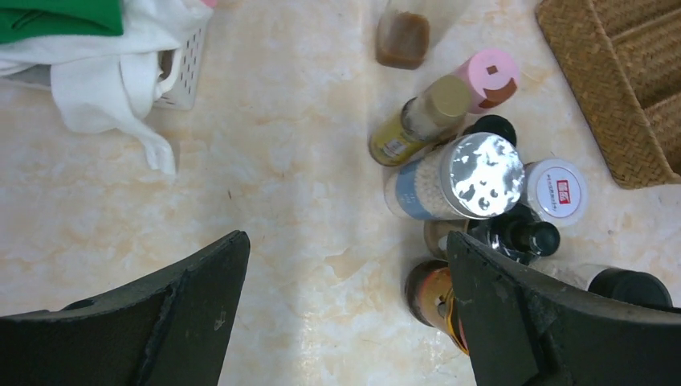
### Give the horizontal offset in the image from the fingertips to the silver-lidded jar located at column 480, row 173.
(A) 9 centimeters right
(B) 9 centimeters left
(A) 9 centimeters right

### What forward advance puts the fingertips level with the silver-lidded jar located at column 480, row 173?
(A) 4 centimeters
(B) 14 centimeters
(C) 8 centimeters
(C) 8 centimeters

